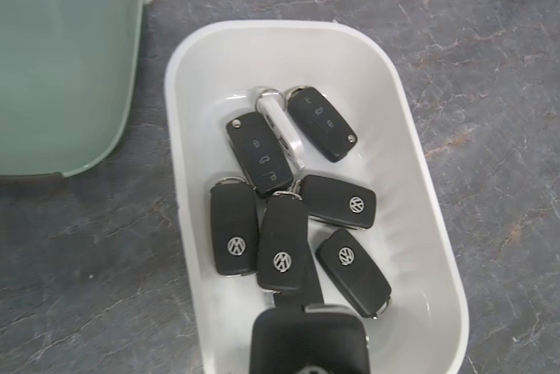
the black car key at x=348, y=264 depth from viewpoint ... 10 inches
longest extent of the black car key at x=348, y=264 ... 3 inches
